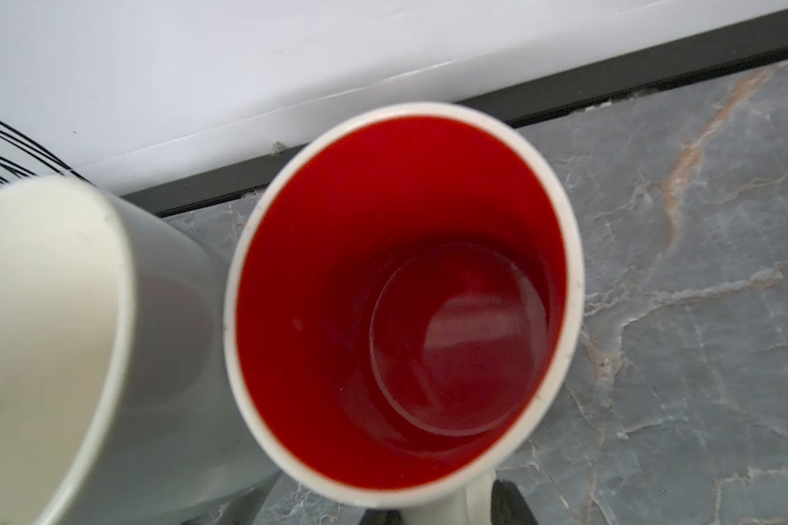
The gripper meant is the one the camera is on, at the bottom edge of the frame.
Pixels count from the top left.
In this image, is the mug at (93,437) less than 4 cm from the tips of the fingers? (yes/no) no
